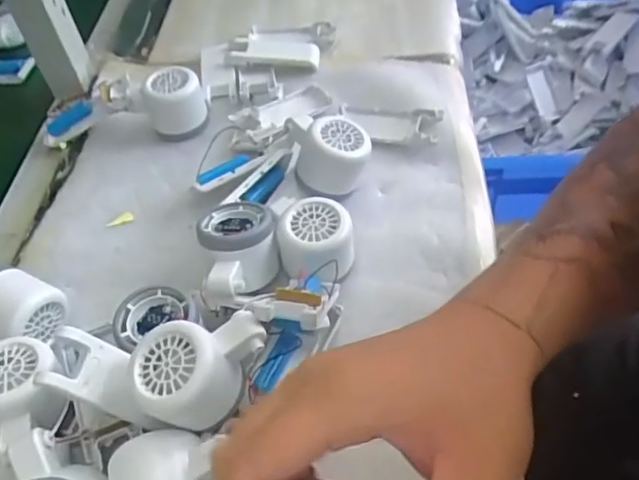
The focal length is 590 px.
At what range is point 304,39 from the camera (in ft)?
2.293

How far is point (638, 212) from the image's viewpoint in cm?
30.9

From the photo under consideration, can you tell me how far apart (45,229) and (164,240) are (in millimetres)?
105

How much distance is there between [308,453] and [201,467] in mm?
151

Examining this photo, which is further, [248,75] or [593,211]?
[248,75]

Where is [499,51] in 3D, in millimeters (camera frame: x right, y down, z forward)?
(294, -308, 965)

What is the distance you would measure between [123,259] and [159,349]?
181mm

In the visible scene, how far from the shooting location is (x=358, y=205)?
0.525 meters

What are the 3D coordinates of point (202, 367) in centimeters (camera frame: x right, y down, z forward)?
(-6.8, 7.4, 34.3)

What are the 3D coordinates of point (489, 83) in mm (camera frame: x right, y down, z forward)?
(274, -252, 951)

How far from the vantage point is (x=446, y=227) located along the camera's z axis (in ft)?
1.647

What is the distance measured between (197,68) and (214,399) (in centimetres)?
45.9

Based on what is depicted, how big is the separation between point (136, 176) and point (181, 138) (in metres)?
0.062

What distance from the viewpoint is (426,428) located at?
0.707 ft

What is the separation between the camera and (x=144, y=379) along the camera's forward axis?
0.348 metres

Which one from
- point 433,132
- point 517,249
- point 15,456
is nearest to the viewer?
point 517,249

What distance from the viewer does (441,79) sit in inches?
25.07

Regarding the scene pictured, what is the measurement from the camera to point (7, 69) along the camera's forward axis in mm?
735

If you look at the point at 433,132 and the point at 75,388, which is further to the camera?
the point at 433,132

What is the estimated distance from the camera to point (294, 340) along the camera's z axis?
0.422m

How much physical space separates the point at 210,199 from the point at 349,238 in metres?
0.149

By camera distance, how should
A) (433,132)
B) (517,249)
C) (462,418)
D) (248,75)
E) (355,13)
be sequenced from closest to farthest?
(462,418) < (517,249) < (433,132) < (248,75) < (355,13)

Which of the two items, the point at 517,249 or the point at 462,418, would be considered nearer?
the point at 462,418
